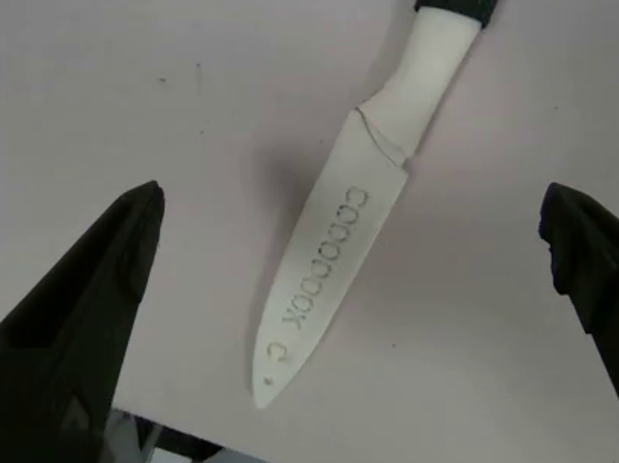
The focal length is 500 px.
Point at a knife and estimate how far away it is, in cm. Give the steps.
Location: (354, 226)
Edges: (334, 144), (406, 180)
Size in the image = √((406 - 334)² + (180 - 144)²) = 80 px
Actual size ≈ 2.5 cm
Depth = focal length × actual size / size in the image = 500 × 2.5 / 80 = 15.6 cm
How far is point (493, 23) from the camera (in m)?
0.15
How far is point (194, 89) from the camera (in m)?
0.16
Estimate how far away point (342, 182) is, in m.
0.15
